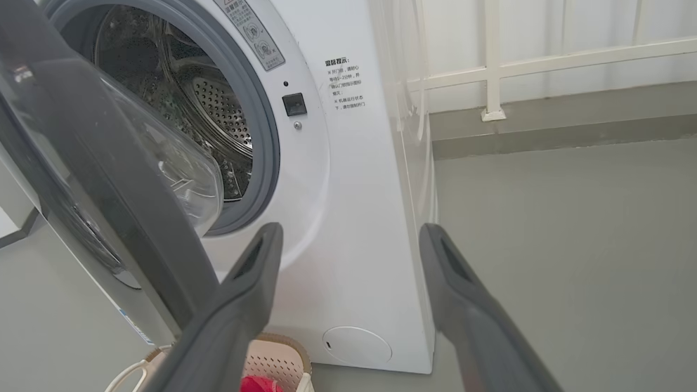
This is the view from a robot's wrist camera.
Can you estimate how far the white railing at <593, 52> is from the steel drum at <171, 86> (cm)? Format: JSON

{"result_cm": 103.8}

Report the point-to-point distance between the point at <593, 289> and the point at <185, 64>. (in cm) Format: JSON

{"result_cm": 84.3}

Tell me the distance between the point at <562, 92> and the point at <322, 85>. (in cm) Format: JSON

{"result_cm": 103.4}

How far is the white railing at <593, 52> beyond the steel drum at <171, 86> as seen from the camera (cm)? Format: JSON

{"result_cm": 21.4}

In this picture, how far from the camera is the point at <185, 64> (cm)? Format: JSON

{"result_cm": 65.1}

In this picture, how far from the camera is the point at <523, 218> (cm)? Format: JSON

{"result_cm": 77.7}

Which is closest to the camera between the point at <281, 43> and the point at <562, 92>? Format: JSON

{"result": "point at <281, 43>"}

